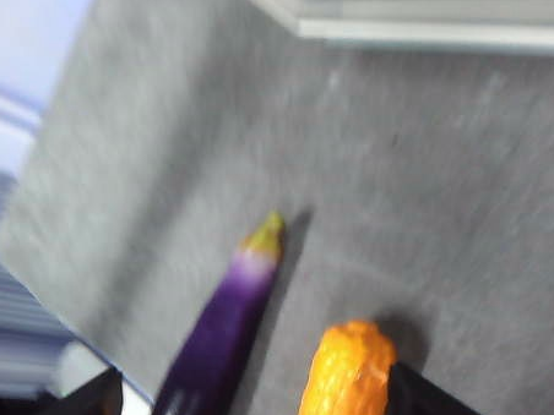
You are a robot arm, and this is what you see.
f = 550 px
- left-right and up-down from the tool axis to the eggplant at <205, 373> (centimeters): left 3.4 / down 14.4
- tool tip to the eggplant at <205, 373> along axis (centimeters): 21.8
